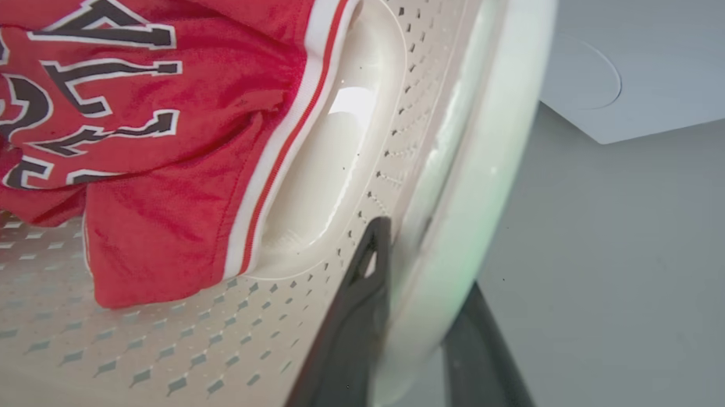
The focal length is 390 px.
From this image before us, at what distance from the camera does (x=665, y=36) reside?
0.262m

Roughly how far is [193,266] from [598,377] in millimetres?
436

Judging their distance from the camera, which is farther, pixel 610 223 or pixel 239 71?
pixel 610 223

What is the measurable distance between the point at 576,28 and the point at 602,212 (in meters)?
0.214

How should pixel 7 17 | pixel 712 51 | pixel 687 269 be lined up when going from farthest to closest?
pixel 687 269 → pixel 712 51 → pixel 7 17

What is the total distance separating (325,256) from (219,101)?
0.095 metres

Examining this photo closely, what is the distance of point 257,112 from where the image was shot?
7.81 inches

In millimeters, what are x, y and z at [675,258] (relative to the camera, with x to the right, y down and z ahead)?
(359, 63, 406)

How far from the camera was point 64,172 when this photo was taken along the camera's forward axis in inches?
7.31

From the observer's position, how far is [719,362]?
402 mm

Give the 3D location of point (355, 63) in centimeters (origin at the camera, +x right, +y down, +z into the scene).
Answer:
(-0.4, -7.9, 21.8)

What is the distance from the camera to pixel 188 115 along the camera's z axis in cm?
18.7

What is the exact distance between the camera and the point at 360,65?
0.219 m

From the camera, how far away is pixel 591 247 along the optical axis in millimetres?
411

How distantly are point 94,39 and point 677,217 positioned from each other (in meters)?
0.541

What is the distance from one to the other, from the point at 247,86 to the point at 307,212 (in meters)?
0.073

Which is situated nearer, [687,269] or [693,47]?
[693,47]

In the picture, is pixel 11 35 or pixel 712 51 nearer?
pixel 11 35

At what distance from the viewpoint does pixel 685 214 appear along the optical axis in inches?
16.11

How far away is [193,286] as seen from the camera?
19.0 cm

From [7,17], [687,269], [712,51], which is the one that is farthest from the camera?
[687,269]

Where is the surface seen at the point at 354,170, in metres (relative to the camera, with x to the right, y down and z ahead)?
(-0.004, -0.019, 0.225)
